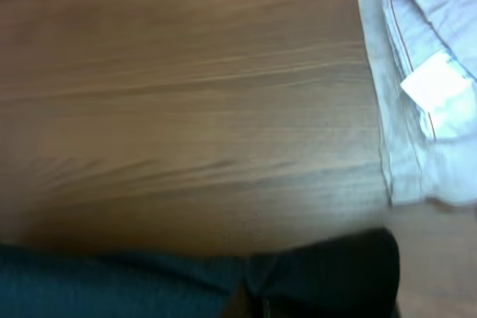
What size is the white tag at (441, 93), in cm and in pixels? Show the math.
True size: about 6.3 cm
Opposite edges: (425, 61), (463, 134)
Size in the image = sqrt((463 - 425)^2 + (134 - 61)^2) = 82 px
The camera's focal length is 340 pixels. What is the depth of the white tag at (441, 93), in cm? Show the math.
Distance = focal length * true size / size in the image = 340 * 6.3 / 82 = 26.1 cm
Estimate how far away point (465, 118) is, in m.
0.25
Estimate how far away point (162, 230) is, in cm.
40.1
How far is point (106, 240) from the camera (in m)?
0.42
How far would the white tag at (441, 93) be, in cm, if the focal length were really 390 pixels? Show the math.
Distance = focal length * true size / size in the image = 390 * 6.3 / 82 = 30.0 cm
